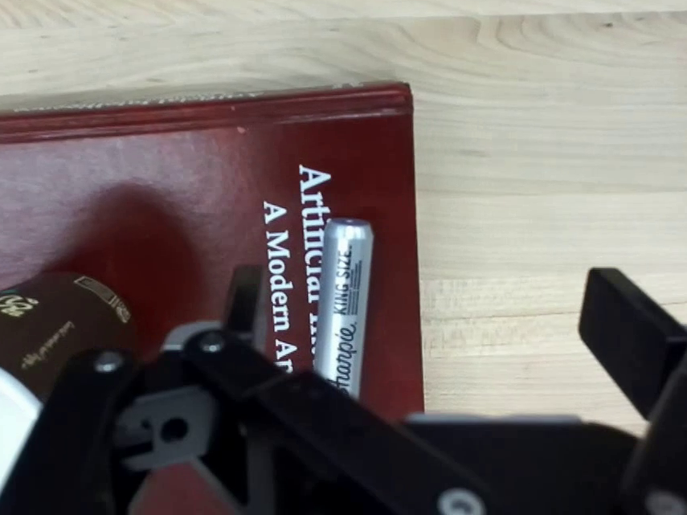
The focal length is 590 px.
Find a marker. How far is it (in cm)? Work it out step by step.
Pixel: (347, 307)
Edge pixels: (320, 305), (366, 309)
Span in pixels = √((366 − 320)² + (309 − 305)²) = 46 px
True span ≈ 1.9 cm
Distance from the camera = focal length × true span ÷ span in pixels = 590 × 1.9 ÷ 46 = 24.4 cm
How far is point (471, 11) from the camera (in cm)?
27.3
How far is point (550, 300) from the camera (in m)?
0.303
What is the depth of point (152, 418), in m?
0.111
